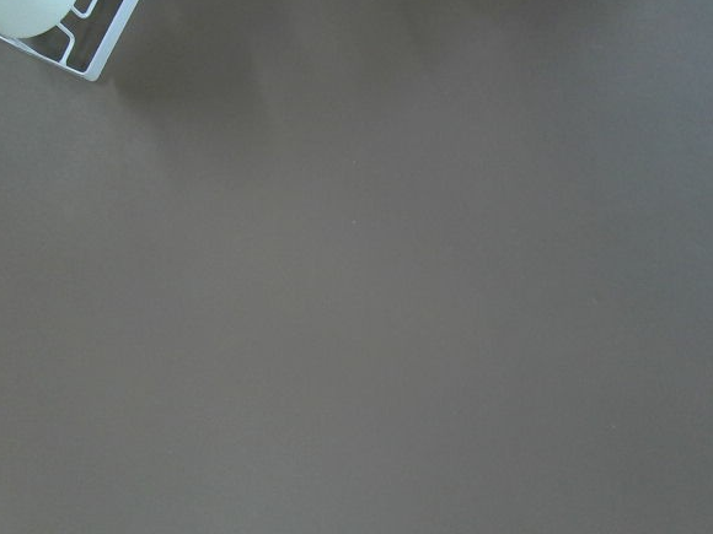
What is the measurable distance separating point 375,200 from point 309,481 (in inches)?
8.34

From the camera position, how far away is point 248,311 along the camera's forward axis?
0.433 meters

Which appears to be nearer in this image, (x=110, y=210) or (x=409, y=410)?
(x=409, y=410)

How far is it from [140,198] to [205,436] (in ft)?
0.626

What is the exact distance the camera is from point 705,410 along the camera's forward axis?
0.388 metres

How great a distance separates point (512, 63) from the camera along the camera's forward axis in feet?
1.398

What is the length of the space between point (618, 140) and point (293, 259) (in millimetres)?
254

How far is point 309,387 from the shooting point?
42.2 centimetres

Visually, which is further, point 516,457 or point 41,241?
point 41,241

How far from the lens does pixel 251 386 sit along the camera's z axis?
0.427m

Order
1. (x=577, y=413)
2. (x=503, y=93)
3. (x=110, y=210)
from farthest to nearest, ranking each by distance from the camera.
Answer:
(x=110, y=210), (x=503, y=93), (x=577, y=413)

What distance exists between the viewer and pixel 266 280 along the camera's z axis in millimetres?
433

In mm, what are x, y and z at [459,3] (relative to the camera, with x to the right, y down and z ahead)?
(79, -203, 435)

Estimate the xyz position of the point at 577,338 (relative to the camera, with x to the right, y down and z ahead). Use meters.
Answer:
(0.156, 0.050, 0.403)

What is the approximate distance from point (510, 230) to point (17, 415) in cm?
40.3

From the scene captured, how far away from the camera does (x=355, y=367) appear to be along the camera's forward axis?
41.9cm

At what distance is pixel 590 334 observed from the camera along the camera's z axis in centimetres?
40.2

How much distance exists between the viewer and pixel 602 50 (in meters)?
0.419

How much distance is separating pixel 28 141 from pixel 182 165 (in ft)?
0.438

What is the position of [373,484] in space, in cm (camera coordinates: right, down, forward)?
(1.2, 15.6, 41.1)

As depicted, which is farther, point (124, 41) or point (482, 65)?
point (124, 41)

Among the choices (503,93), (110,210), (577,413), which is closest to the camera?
(577,413)

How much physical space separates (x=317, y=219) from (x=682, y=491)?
31.8cm
